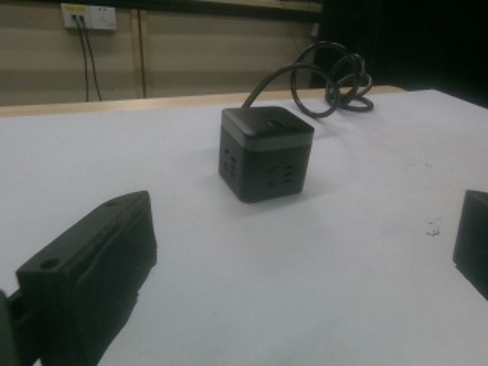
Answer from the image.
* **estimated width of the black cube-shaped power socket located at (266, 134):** 74 mm
